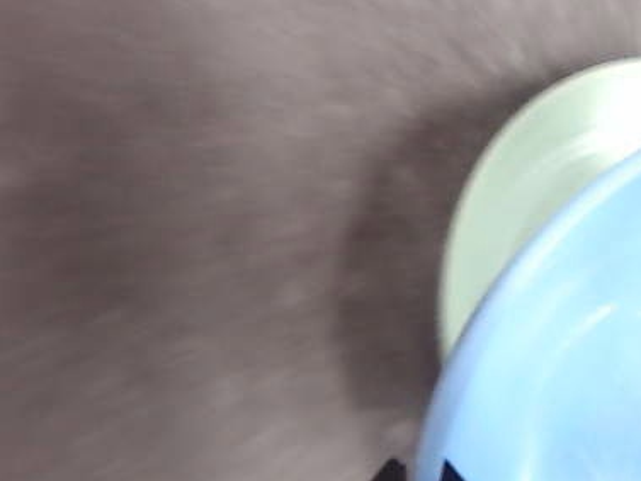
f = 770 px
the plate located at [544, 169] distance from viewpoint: 11.0 in
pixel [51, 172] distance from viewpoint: 10.1 in
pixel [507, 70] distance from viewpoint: 11.8 in
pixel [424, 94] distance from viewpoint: 11.4 in
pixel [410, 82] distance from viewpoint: 11.4 in
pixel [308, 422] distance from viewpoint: 9.6 in
